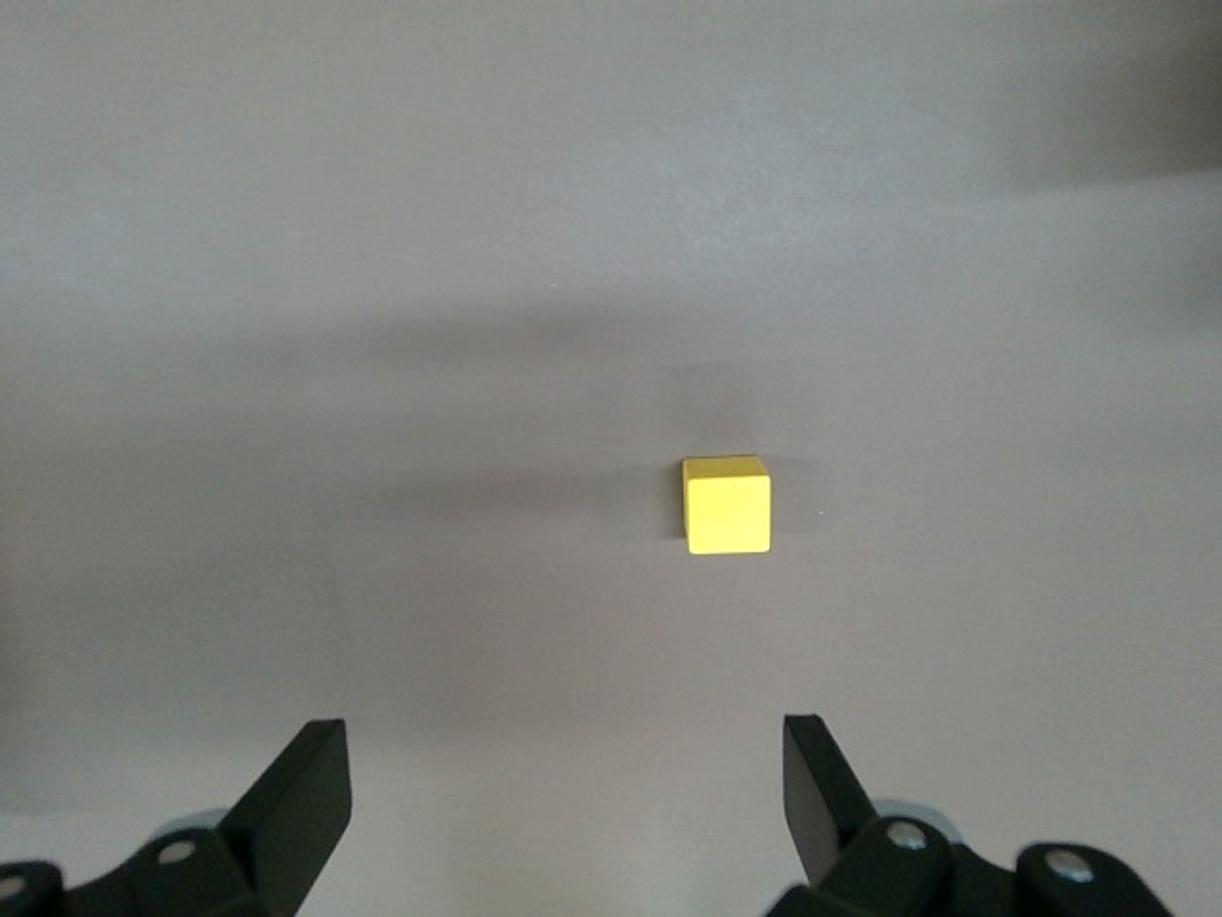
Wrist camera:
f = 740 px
Tell me if the yellow block is wider than 0.07 m. Yes or no?
Answer:
no
